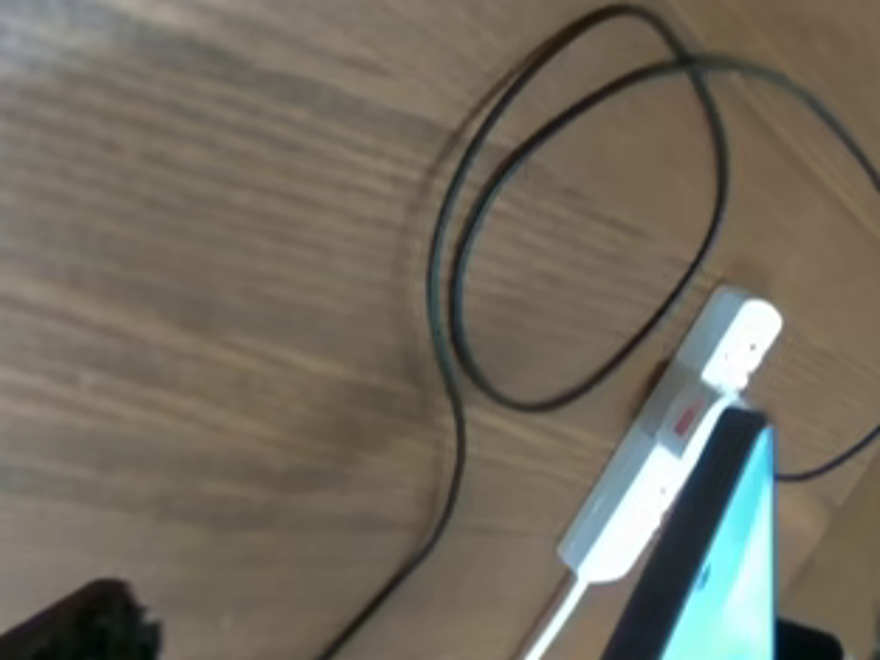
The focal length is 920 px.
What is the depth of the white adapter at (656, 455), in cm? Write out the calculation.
Actual size ≈ 20.6 cm
Edges: (579, 579), (754, 299)
Apparent size = √((754 − 579)² + (579 − 299)²) = 330 px
Depth = focal length × actual size ÷ apparent size = 920 × 20.6 ÷ 330 = 57.4 cm
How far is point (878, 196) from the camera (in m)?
0.634
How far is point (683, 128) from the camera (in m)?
0.470
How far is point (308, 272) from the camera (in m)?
0.369
